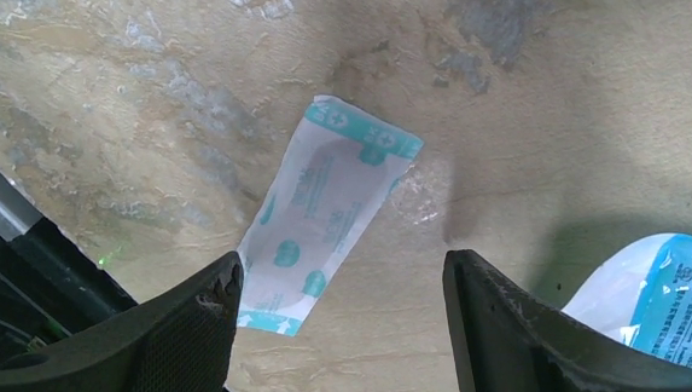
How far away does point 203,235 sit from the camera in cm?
16.8

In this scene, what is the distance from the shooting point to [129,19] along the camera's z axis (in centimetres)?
13.1

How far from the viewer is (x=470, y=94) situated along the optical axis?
0.130 m

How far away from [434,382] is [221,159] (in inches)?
4.54

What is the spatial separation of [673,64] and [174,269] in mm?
159

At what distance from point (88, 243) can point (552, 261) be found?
0.150 metres

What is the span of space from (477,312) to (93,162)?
0.117 meters

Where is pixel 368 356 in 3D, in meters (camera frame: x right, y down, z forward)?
(0.009, 0.058, 0.192)

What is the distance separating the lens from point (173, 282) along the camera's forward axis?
0.182 m

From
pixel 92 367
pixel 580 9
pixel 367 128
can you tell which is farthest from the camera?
pixel 367 128

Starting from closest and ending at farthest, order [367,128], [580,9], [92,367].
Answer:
[92,367] → [580,9] → [367,128]

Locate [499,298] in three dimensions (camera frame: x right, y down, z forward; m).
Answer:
(0.032, 0.021, 0.107)

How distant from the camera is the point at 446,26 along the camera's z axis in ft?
0.396

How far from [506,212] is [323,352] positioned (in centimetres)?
8.9

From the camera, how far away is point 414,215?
0.154m

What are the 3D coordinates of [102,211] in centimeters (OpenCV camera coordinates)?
(-7.6, 0.5, 16.8)

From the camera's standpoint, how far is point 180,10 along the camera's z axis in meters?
0.128

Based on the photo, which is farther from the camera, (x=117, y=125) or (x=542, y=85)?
(x=117, y=125)

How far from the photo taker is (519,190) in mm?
144

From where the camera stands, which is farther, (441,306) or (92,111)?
(441,306)

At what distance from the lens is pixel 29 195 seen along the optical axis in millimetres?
168

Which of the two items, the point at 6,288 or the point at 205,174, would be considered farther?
the point at 6,288

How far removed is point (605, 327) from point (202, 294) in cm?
11.0
